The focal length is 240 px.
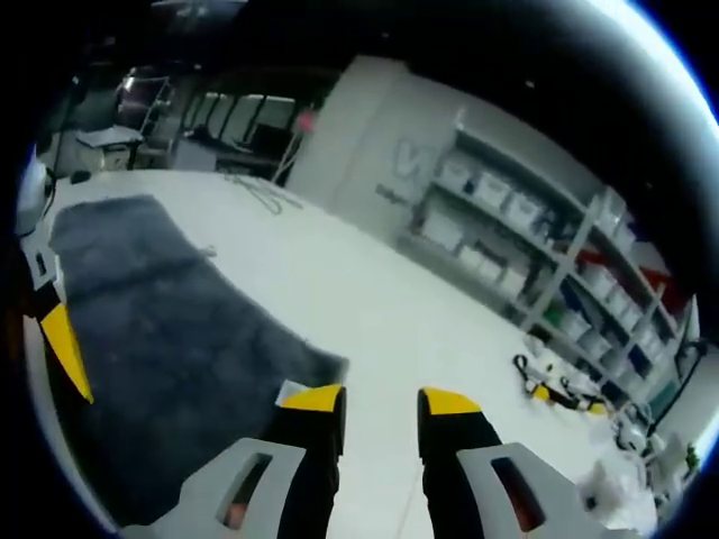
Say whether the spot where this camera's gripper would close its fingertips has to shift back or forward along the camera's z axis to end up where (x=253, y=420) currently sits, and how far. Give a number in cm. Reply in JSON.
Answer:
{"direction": "forward", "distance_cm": 5.1}

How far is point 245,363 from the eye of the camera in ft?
0.760

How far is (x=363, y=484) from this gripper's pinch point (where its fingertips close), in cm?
15.2

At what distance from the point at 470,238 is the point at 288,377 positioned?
8.446ft

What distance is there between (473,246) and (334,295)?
7.766ft

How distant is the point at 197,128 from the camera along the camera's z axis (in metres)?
1.897

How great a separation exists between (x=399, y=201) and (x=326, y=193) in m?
0.859

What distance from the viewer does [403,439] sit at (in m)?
0.242

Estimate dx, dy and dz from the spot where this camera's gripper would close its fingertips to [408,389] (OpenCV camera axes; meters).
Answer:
(0.040, 0.108, 0.202)

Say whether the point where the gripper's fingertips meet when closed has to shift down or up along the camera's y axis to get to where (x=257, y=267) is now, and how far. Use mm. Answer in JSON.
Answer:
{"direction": "up", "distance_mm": 78}

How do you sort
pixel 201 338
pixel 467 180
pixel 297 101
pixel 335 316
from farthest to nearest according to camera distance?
pixel 297 101 → pixel 467 180 → pixel 335 316 → pixel 201 338

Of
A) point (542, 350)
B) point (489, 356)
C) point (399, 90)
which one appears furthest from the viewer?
point (399, 90)

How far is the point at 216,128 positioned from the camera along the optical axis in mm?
3660

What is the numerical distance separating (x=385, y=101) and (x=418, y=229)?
5.569ft

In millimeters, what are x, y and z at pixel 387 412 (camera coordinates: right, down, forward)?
(17, 170, 272)

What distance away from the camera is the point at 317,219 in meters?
0.901

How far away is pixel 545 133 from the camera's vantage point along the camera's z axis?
183.7 centimetres

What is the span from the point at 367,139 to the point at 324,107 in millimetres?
744

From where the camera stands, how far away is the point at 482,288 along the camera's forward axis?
2.460 m

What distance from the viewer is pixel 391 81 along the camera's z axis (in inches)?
82.08

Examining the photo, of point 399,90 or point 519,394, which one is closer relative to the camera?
point 519,394

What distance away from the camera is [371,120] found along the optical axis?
2288 millimetres

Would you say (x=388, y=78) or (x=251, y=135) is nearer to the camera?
(x=388, y=78)

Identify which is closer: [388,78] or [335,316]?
[335,316]

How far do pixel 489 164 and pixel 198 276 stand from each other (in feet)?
8.920

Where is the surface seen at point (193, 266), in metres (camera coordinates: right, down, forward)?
(-0.297, -0.022, 0.312)

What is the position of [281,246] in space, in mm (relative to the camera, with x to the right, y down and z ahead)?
(-225, -81, 548)
